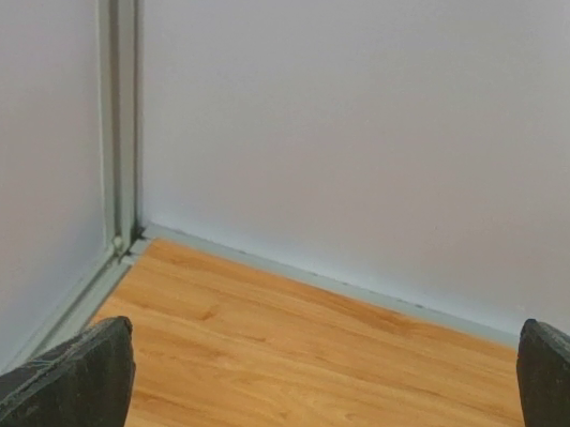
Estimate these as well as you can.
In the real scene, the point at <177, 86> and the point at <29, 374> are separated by 608 mm, point to point.
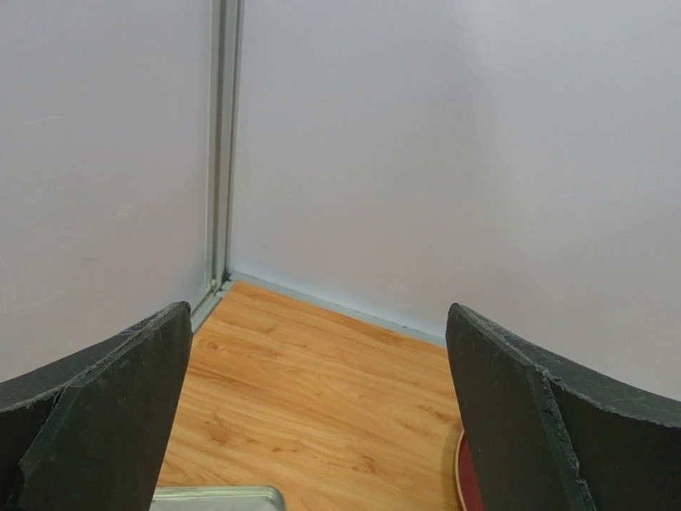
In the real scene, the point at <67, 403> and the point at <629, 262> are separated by 704 mm, point to point.
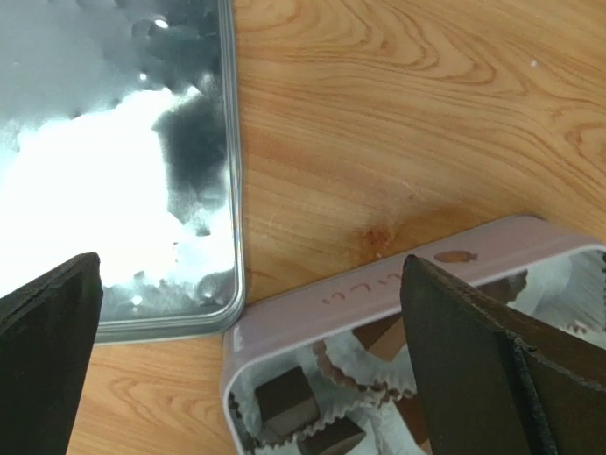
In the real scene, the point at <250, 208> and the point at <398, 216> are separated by 74 mm, point to point.
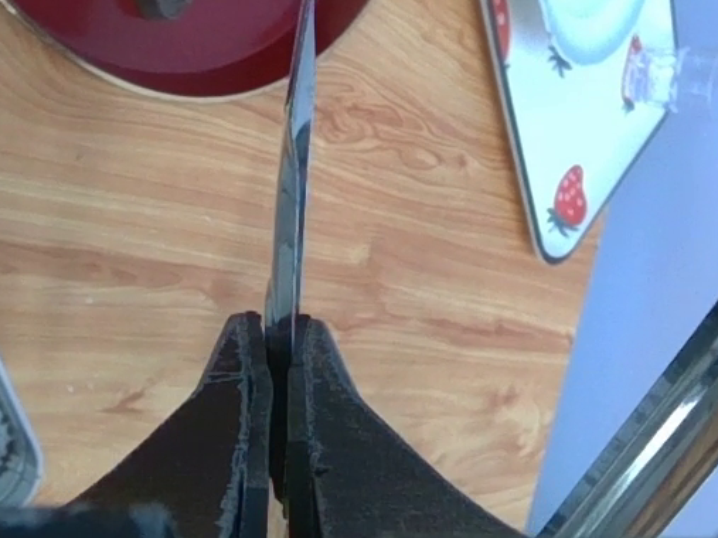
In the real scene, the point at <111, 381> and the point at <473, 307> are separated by 329 mm, point to point.
